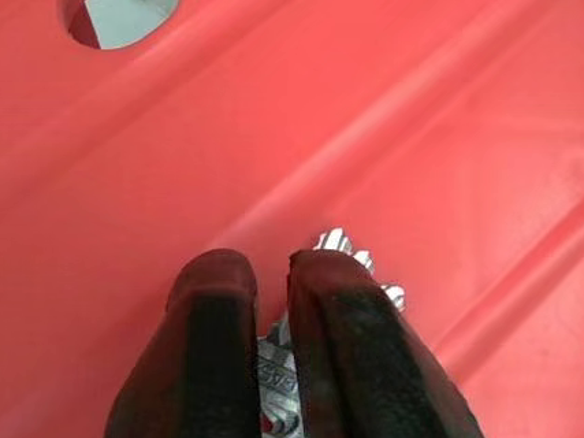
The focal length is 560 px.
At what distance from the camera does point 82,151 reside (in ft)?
0.38

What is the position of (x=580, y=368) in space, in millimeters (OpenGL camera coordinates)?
(63, -33, -126)

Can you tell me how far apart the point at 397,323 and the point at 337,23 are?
0.09m

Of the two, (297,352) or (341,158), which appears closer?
(297,352)

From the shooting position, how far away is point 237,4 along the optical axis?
0.13m

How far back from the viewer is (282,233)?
12.1 cm

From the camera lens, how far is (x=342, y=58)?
12.9 centimetres

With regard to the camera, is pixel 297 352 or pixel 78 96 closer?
pixel 297 352

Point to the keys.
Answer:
(279, 396)

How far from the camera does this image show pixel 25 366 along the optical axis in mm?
105

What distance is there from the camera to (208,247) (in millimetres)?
117

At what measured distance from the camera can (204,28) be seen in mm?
125

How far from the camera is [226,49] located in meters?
0.12

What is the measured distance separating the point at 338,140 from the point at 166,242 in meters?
0.04

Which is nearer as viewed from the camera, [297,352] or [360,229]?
[297,352]

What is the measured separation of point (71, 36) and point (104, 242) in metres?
0.05

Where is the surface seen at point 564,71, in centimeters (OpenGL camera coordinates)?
(6.7, 3.6, -14.3)

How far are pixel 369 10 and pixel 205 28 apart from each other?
39mm
